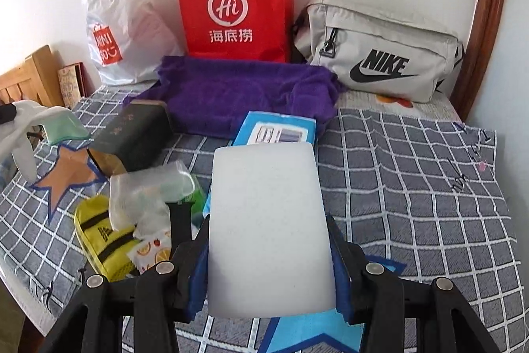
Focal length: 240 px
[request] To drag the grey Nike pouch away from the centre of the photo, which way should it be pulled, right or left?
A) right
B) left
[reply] A
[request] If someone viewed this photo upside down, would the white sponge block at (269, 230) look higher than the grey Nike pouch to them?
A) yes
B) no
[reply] A
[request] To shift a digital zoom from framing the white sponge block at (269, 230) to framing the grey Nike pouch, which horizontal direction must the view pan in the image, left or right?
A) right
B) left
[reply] A
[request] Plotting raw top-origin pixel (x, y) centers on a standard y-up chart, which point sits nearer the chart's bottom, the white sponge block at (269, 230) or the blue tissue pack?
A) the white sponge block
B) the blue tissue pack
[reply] B
